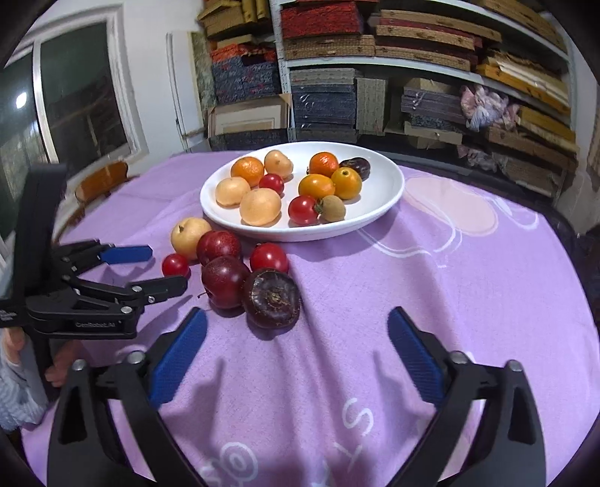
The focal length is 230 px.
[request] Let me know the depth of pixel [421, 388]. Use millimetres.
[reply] 64
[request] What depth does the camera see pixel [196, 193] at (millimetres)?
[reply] 337
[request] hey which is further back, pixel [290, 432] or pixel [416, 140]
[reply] pixel [416, 140]
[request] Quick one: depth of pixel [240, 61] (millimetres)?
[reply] 1217
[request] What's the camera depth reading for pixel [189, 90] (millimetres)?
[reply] 1244
